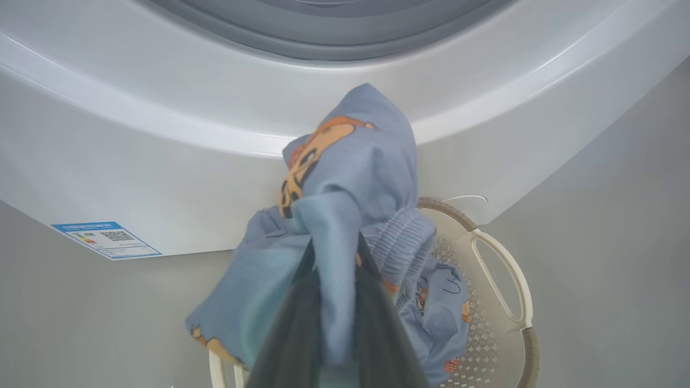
camera range to the spot at (315, 71): 17.3cm
the spot at (275, 176) vs the spot at (88, 290) nearer camera: The spot at (275, 176)
measured depth of the spot at (174, 102): 17.2cm
